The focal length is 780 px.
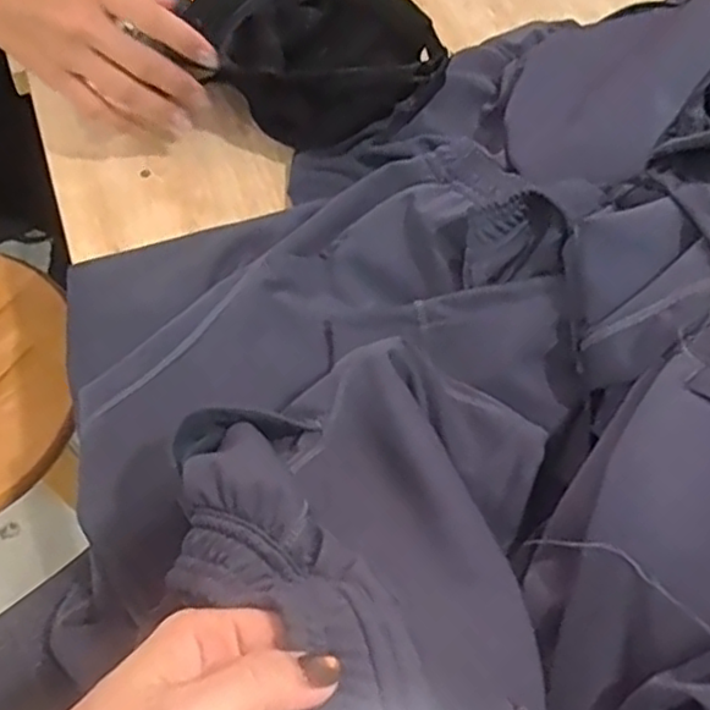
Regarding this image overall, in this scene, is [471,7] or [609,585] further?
[471,7]

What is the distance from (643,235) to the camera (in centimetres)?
44.7

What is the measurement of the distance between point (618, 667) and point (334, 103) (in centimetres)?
41.9

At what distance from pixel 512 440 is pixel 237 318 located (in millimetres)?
196

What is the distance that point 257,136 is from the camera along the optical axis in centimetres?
61.5

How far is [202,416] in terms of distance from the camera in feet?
1.435

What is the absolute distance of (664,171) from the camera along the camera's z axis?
467mm

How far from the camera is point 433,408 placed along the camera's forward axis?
0.449 metres

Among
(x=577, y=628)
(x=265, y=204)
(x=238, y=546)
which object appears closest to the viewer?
(x=238, y=546)

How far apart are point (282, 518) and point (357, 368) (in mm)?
133

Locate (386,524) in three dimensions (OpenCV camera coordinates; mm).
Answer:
(15, 83, 399)

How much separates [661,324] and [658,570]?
0.132 meters

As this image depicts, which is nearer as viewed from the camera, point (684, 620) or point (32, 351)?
point (684, 620)

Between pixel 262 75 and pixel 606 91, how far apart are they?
0.257 m

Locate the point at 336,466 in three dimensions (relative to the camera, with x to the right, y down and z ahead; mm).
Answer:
(-10, 58, 420)

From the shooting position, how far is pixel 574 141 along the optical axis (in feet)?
1.782

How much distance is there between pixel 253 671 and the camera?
0.255m

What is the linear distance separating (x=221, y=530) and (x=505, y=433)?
0.182 metres

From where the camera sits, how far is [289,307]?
0.536m

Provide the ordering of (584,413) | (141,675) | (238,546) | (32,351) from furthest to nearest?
1. (32,351)
2. (584,413)
3. (238,546)
4. (141,675)

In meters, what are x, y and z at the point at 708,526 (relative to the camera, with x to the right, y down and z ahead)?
(0.152, 0.073, 0.358)

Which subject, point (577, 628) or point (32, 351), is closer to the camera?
point (577, 628)

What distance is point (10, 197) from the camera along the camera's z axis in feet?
3.753
